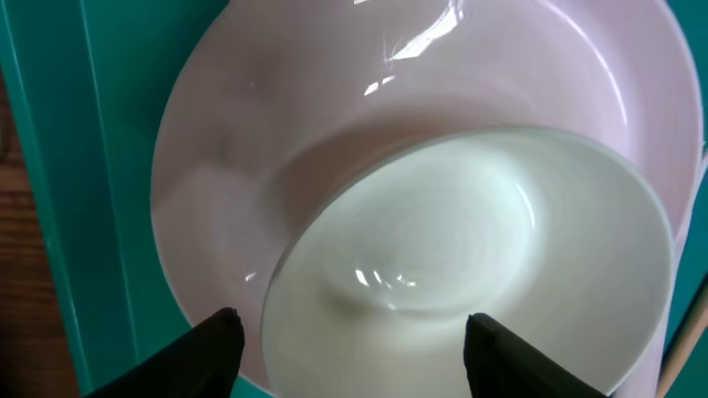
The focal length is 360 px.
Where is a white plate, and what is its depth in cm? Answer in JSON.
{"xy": [323, 81], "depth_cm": 11.7}
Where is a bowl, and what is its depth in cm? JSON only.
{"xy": [502, 222], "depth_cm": 14.3}
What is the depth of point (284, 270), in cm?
13.5
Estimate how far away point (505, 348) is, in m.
0.07
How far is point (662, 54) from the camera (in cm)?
11.1
